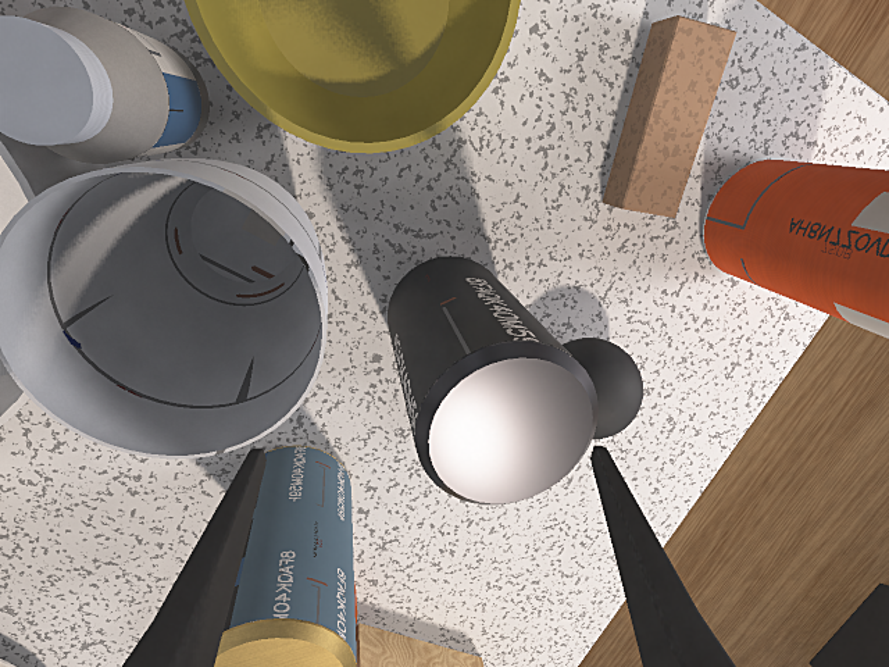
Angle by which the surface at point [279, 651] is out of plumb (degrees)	90
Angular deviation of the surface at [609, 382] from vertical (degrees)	55
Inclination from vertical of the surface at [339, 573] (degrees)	0
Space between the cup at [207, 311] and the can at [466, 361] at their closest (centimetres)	3.6
